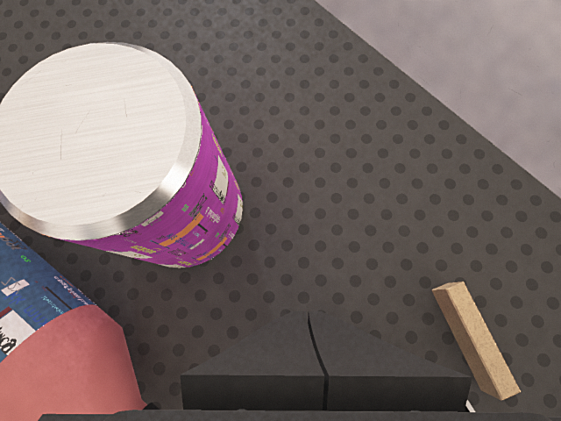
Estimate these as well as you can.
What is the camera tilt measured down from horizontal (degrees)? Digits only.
76

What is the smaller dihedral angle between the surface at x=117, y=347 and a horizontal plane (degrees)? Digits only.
85

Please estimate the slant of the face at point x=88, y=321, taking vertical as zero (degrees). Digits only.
21

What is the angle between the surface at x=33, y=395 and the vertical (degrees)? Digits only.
62

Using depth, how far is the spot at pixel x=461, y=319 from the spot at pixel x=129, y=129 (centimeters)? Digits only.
18.0

